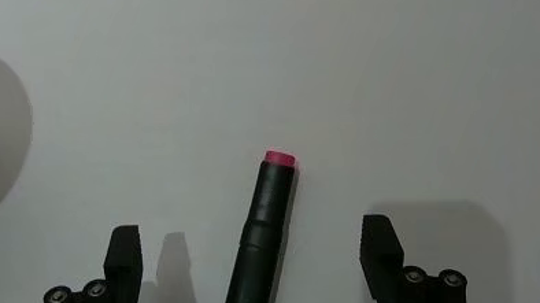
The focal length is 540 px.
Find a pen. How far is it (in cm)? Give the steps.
Position in the image: (263, 237)
Edges: (239, 250), (283, 260)
Span in the image = sqrt((283 - 239)^2 + (260 - 250)^2) = 45 px
Real span ≈ 1.8 cm
Distance from the camera = focal length * real span / span in the image = 540 * 1.8 / 45 = 21.6 cm
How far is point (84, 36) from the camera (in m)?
0.262
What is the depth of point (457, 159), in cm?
22.6
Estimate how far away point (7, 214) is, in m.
0.231
